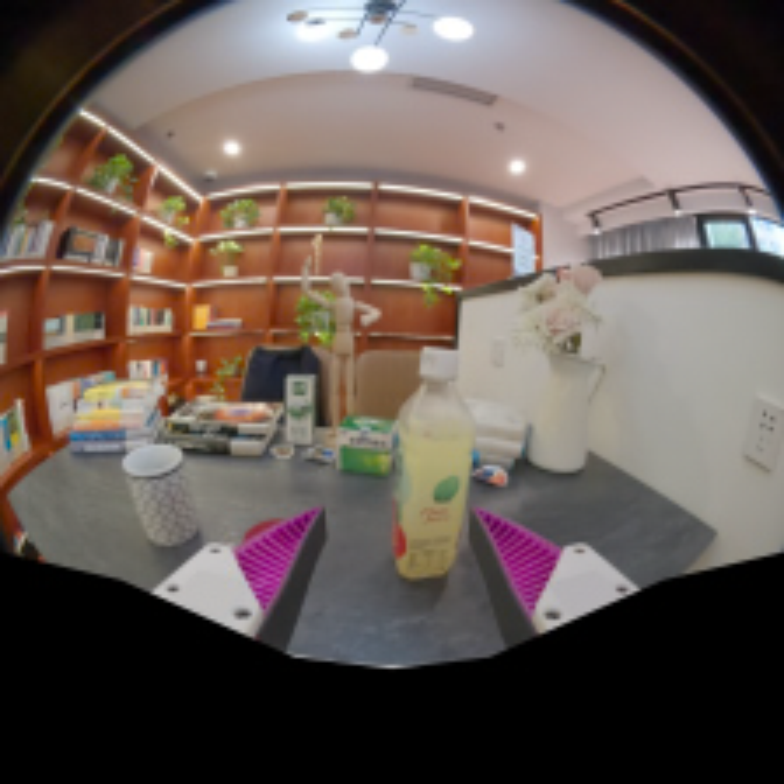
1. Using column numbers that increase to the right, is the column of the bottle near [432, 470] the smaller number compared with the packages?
no
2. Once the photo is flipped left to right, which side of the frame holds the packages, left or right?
right
